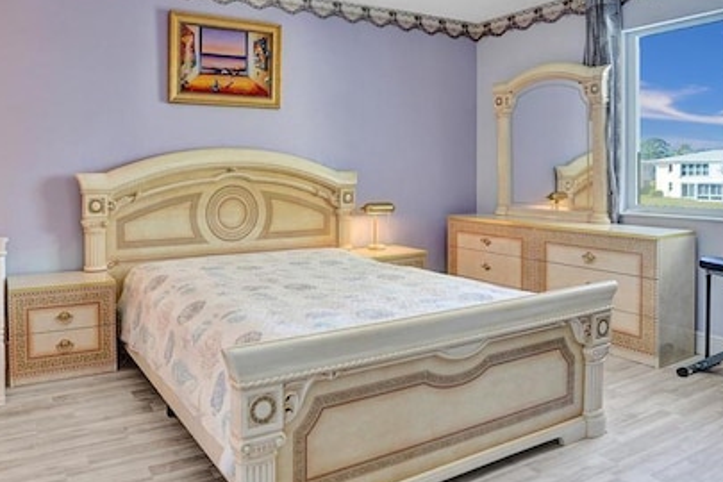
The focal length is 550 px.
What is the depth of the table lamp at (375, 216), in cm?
446.5
